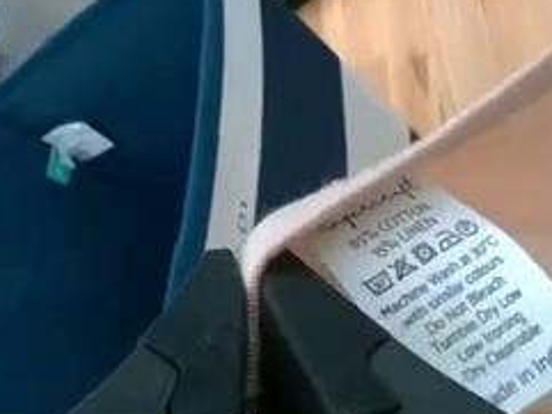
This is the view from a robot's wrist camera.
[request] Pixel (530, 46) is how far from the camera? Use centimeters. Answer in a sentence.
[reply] From the lens, pixel (530, 46) is about 52 cm away.
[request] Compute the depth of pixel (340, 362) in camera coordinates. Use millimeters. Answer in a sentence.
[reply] The distance between the lens and pixel (340, 362) is 71 mm.
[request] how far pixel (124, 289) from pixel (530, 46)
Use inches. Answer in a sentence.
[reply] Measured in 3D, the distance from pixel (124, 289) to pixel (530, 46) is 13 in.
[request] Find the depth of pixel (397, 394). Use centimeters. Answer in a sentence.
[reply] Looking through the camera, pixel (397, 394) is about 7 cm away.
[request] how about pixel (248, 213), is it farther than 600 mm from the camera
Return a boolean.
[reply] False
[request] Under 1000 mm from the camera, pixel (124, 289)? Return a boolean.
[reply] True
